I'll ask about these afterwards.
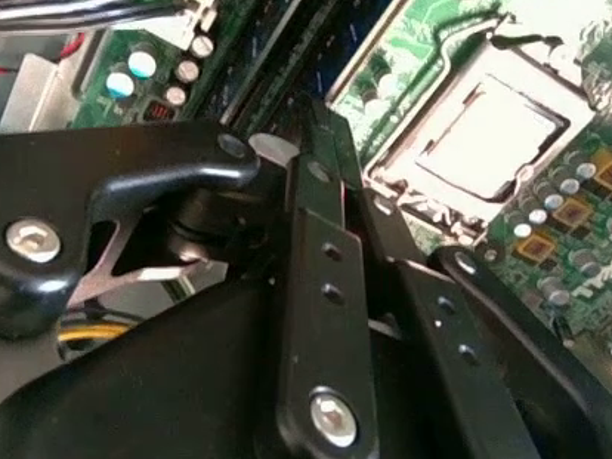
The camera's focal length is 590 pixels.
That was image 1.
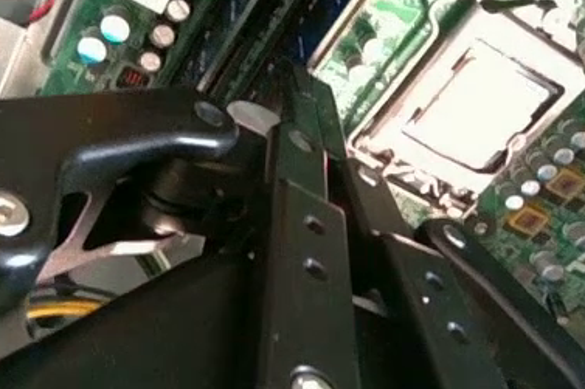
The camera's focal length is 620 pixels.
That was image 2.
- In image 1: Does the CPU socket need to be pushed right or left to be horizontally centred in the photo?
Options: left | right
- left
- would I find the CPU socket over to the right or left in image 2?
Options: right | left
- right
